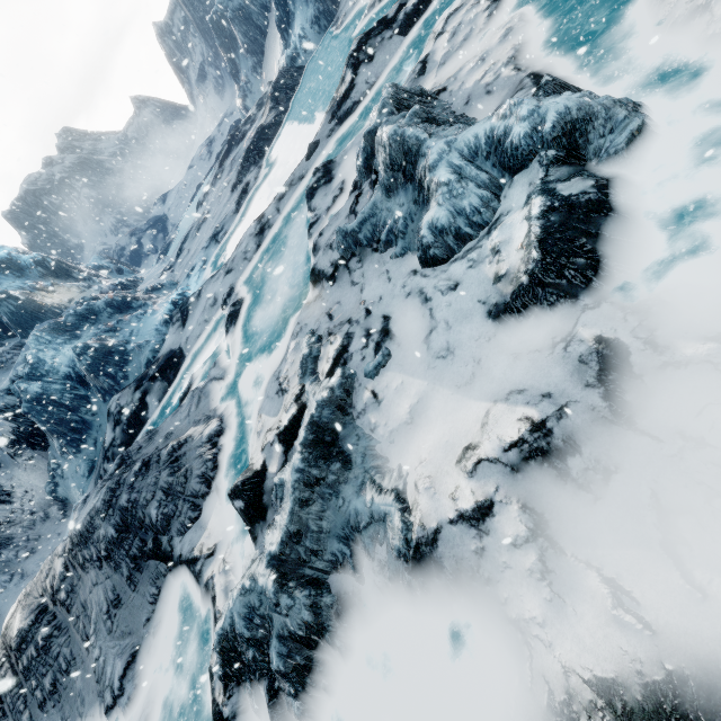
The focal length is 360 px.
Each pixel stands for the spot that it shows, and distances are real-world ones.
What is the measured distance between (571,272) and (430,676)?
13.1ft

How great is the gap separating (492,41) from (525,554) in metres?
8.70

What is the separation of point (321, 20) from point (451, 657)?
35110 mm

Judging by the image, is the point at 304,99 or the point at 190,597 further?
the point at 304,99

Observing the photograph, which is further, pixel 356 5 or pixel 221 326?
pixel 356 5

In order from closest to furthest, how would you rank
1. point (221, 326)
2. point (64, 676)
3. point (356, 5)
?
point (64, 676) < point (221, 326) < point (356, 5)

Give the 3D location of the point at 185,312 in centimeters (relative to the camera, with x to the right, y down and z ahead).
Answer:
(-766, -209, 1576)

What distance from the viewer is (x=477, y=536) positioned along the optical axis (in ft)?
10.5

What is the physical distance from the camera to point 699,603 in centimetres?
227

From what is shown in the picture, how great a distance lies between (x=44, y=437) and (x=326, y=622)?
22091 millimetres

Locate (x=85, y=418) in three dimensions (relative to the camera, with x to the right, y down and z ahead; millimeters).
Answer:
(-14302, 3013, 18719)

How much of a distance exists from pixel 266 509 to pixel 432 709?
321 centimetres

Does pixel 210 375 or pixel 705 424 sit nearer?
pixel 705 424

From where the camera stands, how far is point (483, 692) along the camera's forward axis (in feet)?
9.64

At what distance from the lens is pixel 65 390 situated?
18.8 metres

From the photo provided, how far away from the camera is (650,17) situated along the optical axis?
451 centimetres

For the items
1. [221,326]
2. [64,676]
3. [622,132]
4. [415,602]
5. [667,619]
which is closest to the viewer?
[667,619]

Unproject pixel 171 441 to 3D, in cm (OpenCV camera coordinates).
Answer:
(-475, 203, 907)

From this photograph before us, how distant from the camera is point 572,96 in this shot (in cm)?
394

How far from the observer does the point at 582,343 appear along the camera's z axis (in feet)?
10.6

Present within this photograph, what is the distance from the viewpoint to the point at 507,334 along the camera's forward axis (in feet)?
12.9

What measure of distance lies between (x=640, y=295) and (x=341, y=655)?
4.59 m

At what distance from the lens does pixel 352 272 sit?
22.3 feet
